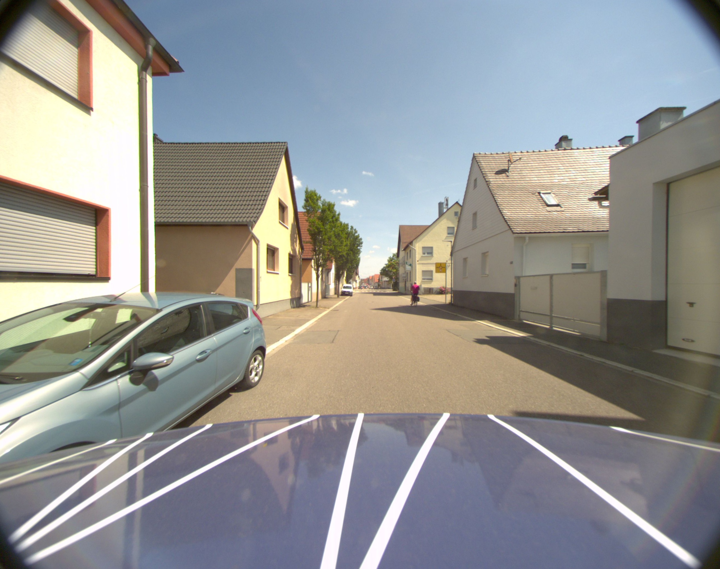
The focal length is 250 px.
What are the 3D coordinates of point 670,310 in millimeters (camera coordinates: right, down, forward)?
(6671, 492, 5449)

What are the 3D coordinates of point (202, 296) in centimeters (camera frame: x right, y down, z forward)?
(-650, 36, 1034)

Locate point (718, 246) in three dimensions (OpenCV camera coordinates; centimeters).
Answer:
(668, -75, 473)

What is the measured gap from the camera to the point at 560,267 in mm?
10742

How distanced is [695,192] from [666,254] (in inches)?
49.2

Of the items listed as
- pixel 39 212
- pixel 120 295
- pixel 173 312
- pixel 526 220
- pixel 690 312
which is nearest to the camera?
pixel 173 312

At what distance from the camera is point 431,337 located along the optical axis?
26.8 ft

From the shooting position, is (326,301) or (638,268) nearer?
(638,268)

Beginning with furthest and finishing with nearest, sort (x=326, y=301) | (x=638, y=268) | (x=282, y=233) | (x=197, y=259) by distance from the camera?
1. (x=326, y=301)
2. (x=282, y=233)
3. (x=197, y=259)
4. (x=638, y=268)

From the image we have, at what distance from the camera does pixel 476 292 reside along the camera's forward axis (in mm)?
14853

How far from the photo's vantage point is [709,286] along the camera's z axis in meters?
4.85

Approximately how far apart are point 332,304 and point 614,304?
1793 cm

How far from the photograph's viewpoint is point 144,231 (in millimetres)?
5172

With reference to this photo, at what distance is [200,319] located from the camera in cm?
303

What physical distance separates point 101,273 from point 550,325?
11995mm

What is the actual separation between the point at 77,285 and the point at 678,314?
11.5 m

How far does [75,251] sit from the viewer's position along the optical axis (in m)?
4.15

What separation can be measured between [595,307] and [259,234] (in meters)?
12.0

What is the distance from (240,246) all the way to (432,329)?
8358 millimetres

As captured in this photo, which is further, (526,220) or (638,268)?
(526,220)

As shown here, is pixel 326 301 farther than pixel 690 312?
Yes

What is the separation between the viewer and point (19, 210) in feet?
11.4

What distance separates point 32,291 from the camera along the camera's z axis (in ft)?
11.3
